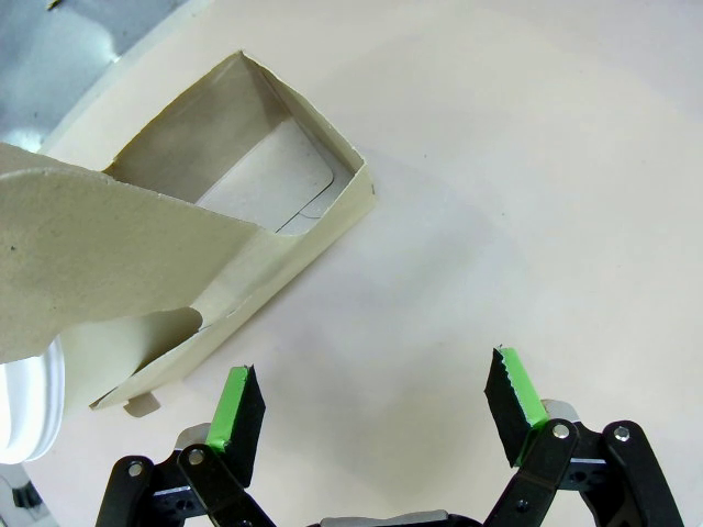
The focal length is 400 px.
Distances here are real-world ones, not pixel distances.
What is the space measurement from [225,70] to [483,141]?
0.160 metres

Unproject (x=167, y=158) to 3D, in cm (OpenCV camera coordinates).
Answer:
(-10.2, -6.2, 20.0)

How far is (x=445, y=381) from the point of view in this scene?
230 millimetres

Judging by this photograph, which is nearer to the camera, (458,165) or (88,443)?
(458,165)

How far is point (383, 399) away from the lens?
234mm

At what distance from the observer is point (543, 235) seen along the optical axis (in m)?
0.227

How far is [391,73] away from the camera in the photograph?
245 millimetres

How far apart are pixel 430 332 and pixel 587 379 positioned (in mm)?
110

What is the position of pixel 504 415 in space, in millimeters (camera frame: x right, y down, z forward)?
(47, 45, 110)

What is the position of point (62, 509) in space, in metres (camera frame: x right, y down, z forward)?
(-0.287, 0.239, 0.265)

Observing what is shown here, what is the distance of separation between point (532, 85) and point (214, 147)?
212mm

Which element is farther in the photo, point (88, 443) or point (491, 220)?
point (88, 443)

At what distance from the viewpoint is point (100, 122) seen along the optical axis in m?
0.278

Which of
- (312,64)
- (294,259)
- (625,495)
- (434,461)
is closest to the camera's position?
(625,495)

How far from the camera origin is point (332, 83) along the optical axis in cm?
25.1

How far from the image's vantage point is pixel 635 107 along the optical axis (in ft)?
0.725

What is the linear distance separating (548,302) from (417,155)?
12.3cm

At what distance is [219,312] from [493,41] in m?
0.251

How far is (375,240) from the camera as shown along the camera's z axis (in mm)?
240

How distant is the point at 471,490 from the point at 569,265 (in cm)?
15.7

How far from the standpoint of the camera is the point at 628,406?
0.212 m

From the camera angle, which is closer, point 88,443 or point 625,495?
point 625,495

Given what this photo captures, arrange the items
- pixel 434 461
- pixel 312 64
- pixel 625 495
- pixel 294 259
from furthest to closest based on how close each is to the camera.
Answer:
pixel 312 64 → pixel 434 461 → pixel 294 259 → pixel 625 495
